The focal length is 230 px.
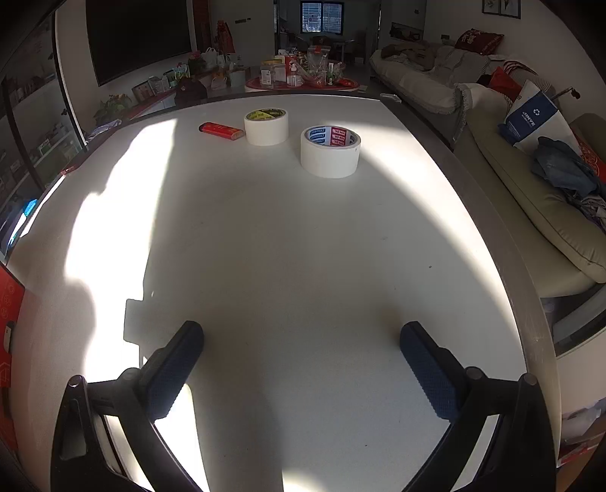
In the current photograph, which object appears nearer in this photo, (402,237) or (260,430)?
(260,430)

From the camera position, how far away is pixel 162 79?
66.29 inches

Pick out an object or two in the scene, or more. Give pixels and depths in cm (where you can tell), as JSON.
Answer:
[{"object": "white table", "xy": [264, 246], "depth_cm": 14.8}, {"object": "cluttered red tray", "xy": [303, 81], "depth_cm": 110.7}, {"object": "red lighter", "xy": [221, 129], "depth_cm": 24.5}, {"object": "sofa", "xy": [530, 189]}, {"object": "red box", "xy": [6, 318]}, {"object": "yellow-black core label", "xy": [266, 115], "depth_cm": 22.4}]

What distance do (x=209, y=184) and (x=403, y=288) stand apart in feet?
0.58

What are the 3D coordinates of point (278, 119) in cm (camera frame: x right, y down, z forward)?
(-2.4, -14.1, 21.2)

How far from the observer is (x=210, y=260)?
142 millimetres

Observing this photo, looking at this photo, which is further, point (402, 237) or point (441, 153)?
point (441, 153)

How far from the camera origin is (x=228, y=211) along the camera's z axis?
16.7 cm

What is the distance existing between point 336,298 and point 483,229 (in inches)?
6.05

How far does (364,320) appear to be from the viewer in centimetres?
11.8

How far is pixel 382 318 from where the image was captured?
11.9cm

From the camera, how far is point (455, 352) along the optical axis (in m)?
0.10

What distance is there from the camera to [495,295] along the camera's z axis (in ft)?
0.40

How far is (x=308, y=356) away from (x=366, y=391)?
0.04 m

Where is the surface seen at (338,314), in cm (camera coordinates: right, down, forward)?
(2.0, 3.2, 12.1)

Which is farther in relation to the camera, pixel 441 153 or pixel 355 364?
pixel 441 153

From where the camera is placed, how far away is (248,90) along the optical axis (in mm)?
1169

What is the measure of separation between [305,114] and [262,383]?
1.070ft
